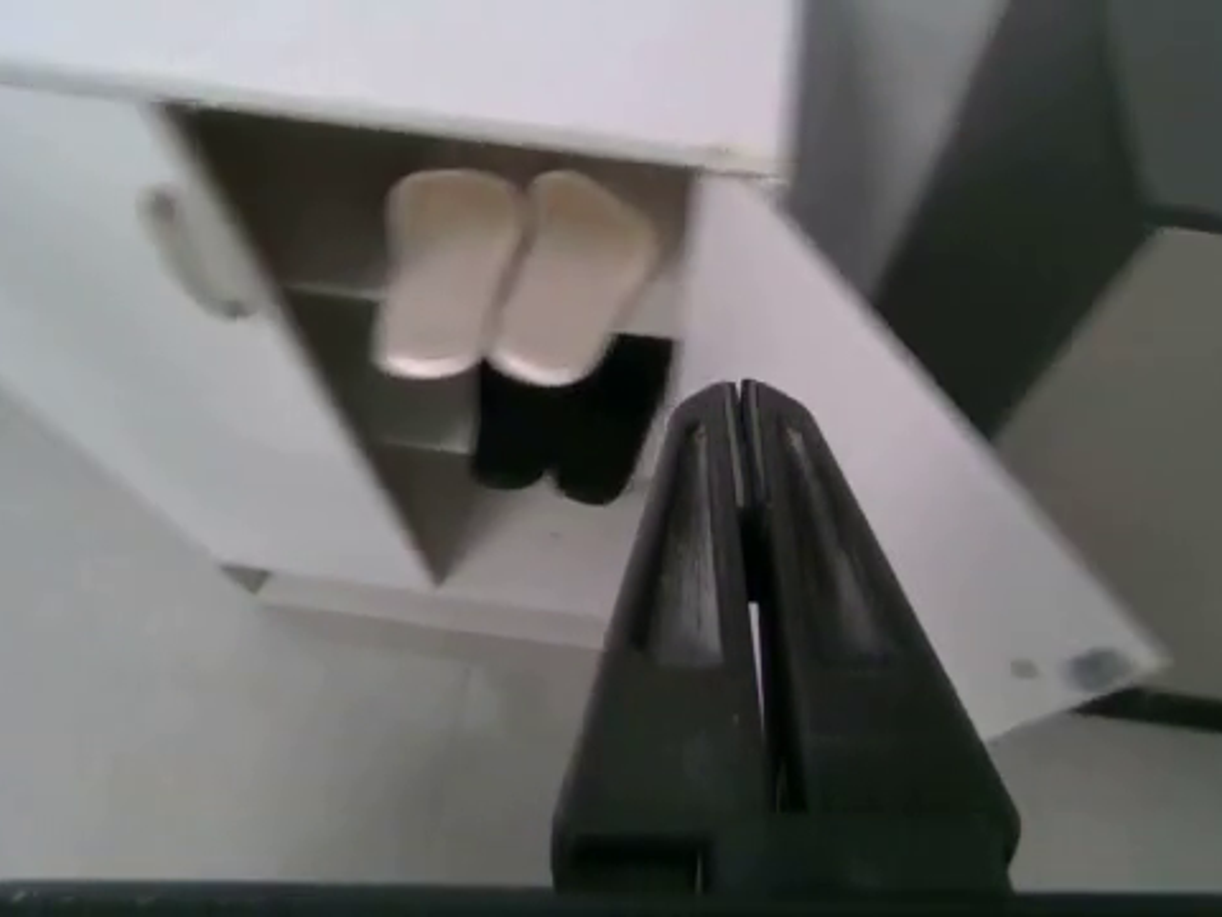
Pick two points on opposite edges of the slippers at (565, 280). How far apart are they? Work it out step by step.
True span ≈ 8.7 cm
Opposite edges: (521, 270), (635, 298)
Span in the image = √((635 − 521)² + (298 − 270)²) = 117 px
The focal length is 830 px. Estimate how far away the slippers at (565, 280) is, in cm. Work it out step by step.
Depth = focal length × true span / span in the image = 830 × 8.7 / 117 = 61.7 cm
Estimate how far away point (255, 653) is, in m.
1.126
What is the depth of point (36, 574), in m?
1.155
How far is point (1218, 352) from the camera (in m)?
0.435
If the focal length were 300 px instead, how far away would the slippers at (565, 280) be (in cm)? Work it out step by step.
Depth = focal length × true span / span in the image = 300 × 8.7 / 117 = 22.3 cm
